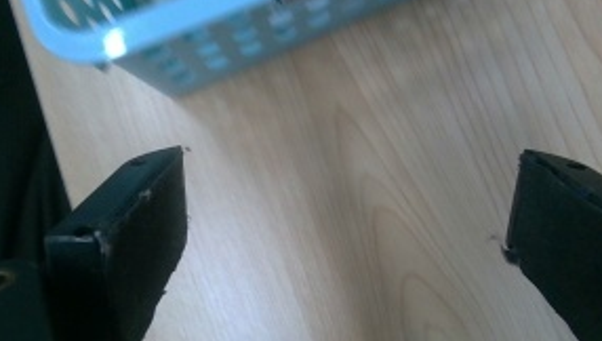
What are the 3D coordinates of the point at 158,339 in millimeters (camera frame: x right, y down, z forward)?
(-60, 71, 194)

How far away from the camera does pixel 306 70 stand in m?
0.204

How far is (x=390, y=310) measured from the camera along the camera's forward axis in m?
0.189

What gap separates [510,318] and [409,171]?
7.1cm

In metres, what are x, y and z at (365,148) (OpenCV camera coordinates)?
(0.028, -0.010, 0.198)

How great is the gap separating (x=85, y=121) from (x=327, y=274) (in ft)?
0.423

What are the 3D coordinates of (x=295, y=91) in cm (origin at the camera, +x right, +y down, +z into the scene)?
(-0.2, -3.5, 20.3)

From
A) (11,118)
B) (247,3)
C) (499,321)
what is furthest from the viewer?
(11,118)

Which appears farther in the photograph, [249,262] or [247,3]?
[249,262]

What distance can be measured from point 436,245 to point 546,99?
0.259ft

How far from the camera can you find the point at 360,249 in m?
0.193

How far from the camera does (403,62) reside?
20.2 cm

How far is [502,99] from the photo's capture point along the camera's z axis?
0.197 m

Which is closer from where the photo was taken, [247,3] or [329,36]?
[247,3]

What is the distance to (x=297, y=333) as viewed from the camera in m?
0.191

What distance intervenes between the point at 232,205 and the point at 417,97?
0.306 feet

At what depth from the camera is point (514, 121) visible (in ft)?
0.640

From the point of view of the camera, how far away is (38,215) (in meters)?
0.248

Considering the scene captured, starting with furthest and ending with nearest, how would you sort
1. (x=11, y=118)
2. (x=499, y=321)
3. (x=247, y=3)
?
(x=11, y=118), (x=499, y=321), (x=247, y=3)

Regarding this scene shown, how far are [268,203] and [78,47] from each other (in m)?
0.100

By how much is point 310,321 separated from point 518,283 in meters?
0.087

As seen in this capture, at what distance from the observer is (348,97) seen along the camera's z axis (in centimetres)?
20.1

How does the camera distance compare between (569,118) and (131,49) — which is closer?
(131,49)
